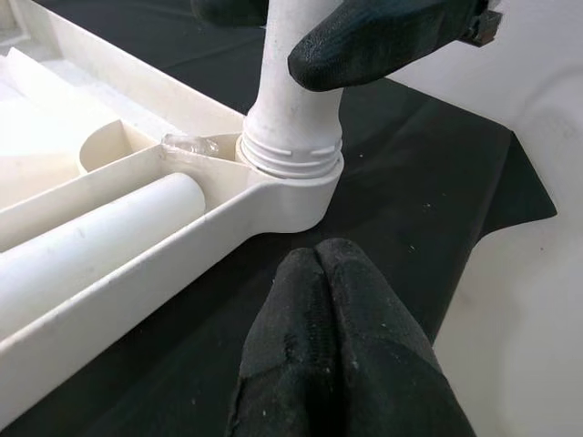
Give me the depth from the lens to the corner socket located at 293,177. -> approx. 19.0cm
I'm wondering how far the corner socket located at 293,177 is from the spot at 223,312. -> approx. 7.5cm
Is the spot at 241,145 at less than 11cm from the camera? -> no
